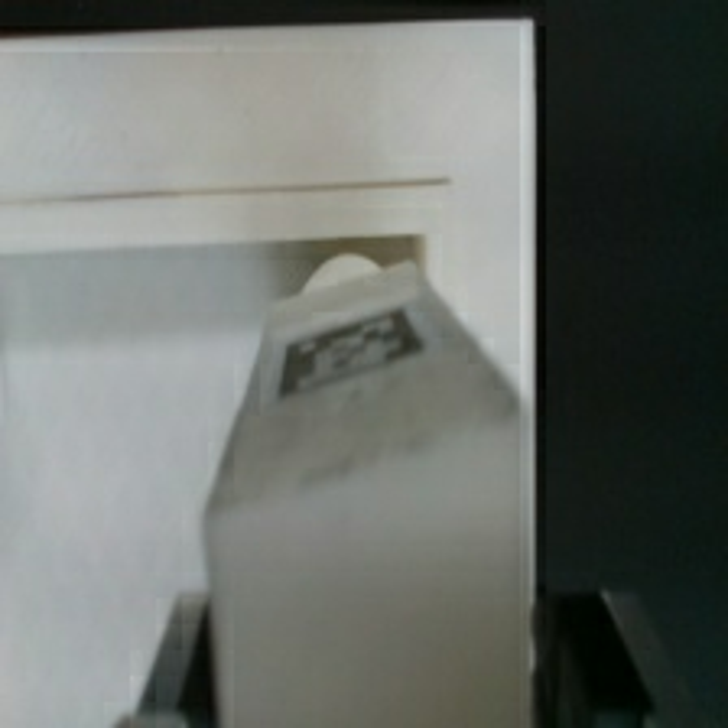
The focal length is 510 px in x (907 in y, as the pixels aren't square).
distance from camera to the panel near (x=131, y=359) - 15.1 centimeters
point (x=144, y=472) depth - 15.4 centimeters
dist point (x=645, y=531) to point (x=700, y=79) - 7.9 centimeters
